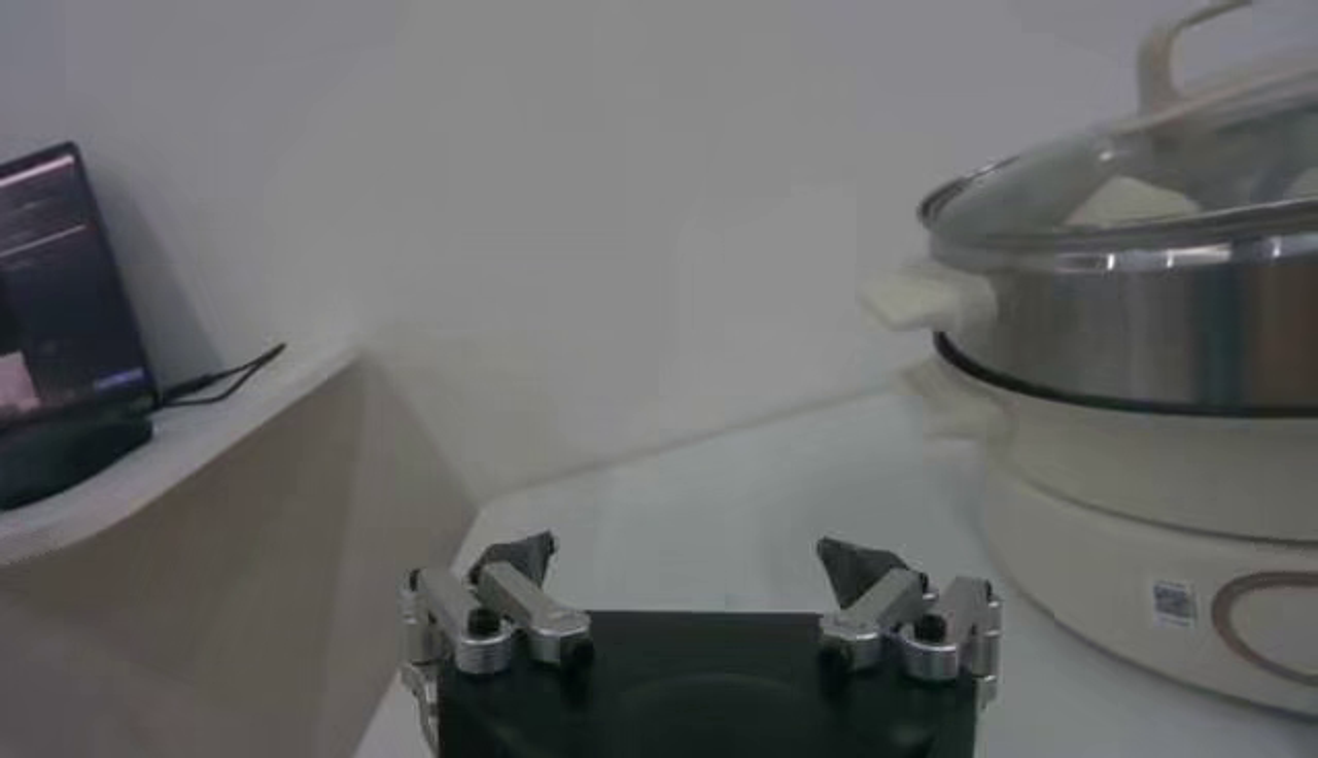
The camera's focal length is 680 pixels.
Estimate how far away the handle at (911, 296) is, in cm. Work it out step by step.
Actual size: about 6.6 cm
Edges: (861, 296), (995, 296)
Apparent size = 995 - 861 = 134 px
Distance = focal length * actual size / apparent size = 680 * 6.6 / 134 = 33.5 cm
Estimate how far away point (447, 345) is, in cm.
68.1
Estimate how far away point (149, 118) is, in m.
0.62
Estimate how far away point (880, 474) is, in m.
0.54
